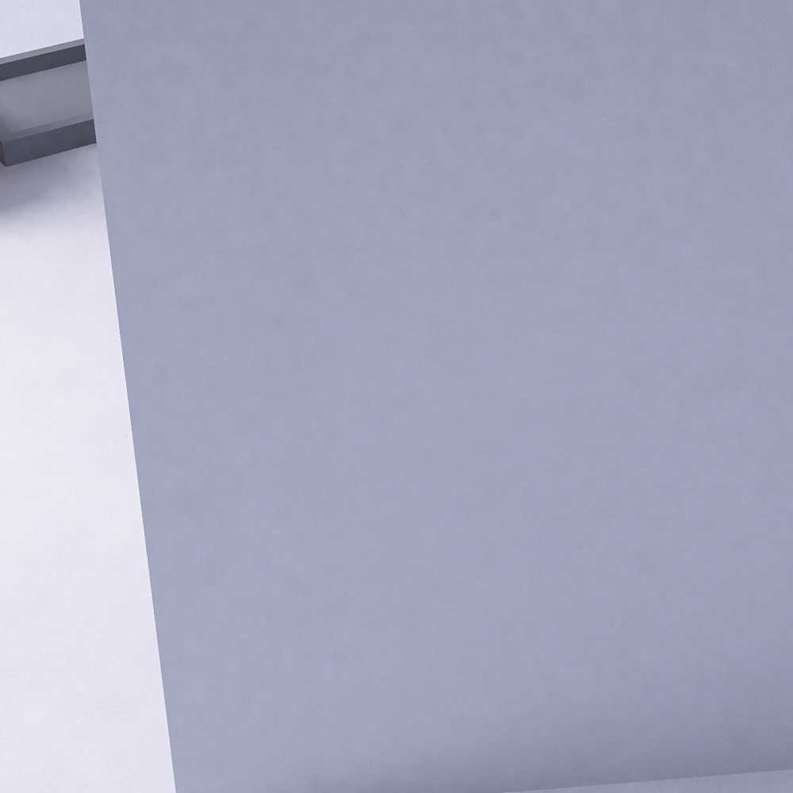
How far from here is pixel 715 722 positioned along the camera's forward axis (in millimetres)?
391

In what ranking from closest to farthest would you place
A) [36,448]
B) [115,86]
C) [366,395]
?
[115,86], [366,395], [36,448]

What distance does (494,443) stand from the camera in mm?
343

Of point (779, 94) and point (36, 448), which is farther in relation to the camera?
point (36, 448)

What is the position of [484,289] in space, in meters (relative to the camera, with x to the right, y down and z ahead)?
(0.017, -0.020, 0.324)

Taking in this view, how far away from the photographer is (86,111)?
0.73m

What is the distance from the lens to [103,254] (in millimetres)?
625

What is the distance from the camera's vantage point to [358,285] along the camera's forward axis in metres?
0.32

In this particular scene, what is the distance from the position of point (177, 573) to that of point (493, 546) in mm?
66

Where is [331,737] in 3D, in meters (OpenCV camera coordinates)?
(-0.014, 0.076, 0.382)

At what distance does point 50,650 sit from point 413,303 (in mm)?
171

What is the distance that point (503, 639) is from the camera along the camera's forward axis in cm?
37.2

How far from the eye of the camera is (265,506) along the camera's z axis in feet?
1.14

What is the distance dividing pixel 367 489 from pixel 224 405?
0.04 m

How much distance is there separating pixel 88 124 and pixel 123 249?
407 millimetres

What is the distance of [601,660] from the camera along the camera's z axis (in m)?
0.38

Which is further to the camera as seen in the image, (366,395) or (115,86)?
(366,395)

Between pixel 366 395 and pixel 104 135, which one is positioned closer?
pixel 104 135

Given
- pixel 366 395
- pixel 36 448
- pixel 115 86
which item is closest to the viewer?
pixel 115 86

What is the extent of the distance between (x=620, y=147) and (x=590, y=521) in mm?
85

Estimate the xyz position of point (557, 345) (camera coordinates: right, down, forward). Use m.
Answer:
(0.031, -0.010, 0.332)

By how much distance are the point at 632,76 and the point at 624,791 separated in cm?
17.6

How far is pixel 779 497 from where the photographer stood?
358mm
